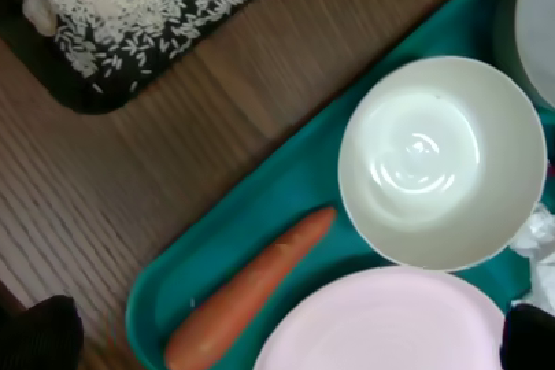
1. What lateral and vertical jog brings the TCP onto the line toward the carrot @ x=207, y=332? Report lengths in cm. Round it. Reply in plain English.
Getting the TCP in line with the carrot @ x=207, y=332 takes 5cm to the left and 13cm down.
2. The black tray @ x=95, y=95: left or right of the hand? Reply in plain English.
Horizontally, the black tray @ x=95, y=95 is offset from the gripper to the left.
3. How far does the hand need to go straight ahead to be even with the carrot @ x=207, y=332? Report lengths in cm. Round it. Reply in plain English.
Along the tool axis, the carrot @ x=207, y=332 sits beyond the tool tip by 12cm.
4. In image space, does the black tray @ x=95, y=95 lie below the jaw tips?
No.
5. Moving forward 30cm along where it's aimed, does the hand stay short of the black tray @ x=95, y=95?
No.
